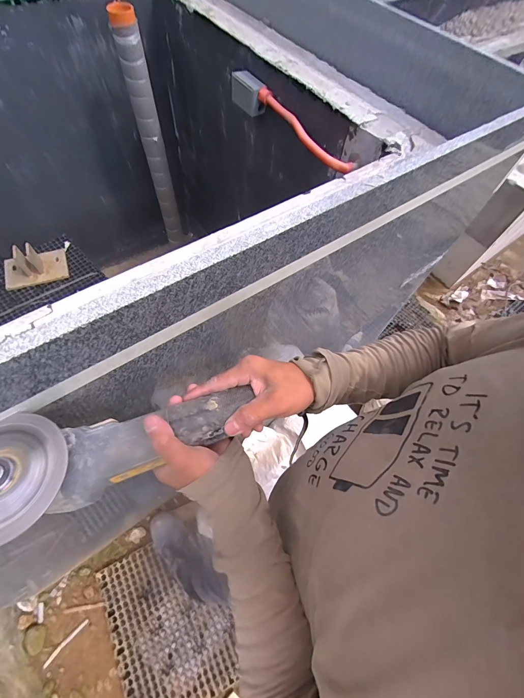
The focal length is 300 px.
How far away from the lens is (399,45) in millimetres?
671

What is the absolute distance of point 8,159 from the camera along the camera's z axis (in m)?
1.192

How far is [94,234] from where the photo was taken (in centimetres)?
162.3

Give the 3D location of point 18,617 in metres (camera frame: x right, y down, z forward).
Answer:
(-0.863, 0.955, 1.074)

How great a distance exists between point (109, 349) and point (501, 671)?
327 millimetres

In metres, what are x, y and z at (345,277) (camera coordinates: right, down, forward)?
(0.532, -0.457, 1.937)

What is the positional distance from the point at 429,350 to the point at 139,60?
51.84 inches

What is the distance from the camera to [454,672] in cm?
13.1

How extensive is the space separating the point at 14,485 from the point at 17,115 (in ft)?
4.771

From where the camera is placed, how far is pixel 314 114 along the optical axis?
31.94 inches

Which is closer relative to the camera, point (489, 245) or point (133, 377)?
point (133, 377)

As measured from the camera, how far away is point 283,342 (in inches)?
59.50

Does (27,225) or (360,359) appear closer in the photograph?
(360,359)

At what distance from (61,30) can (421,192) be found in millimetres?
1304

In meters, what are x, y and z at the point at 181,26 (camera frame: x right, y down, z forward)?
(-0.270, -1.081, 1.013)

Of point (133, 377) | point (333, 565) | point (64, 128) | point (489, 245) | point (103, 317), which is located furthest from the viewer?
point (489, 245)

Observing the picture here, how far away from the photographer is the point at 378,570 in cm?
18.0

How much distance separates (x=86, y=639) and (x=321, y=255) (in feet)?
5.021

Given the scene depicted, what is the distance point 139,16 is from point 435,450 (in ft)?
5.229

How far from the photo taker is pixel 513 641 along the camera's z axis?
0.124m

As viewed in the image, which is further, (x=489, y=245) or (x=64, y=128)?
(x=489, y=245)

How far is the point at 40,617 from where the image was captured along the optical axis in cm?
109.4

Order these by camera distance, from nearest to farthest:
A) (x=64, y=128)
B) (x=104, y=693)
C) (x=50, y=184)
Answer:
(x=104, y=693) → (x=64, y=128) → (x=50, y=184)
